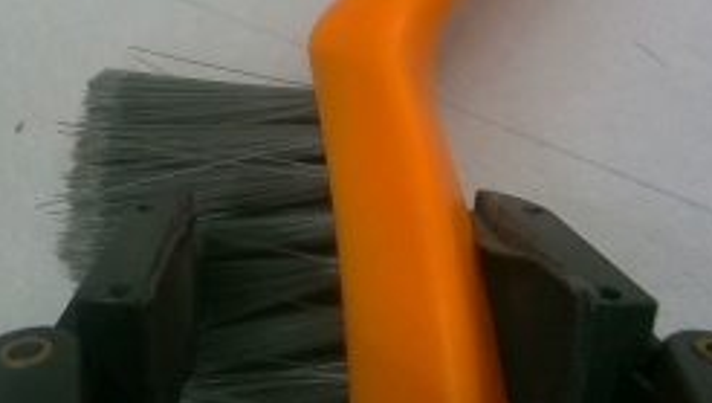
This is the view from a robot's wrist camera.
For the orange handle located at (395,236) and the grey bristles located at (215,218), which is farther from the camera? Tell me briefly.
That would be the grey bristles.
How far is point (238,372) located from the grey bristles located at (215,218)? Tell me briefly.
0.028 metres or so.
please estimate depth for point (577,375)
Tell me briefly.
Close to 0.072 metres.
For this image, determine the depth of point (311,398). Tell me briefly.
0.098 metres, roughly.
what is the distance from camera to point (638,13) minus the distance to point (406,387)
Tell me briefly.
0.056 metres more distance.
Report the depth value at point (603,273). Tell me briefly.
0.076 metres, roughly.
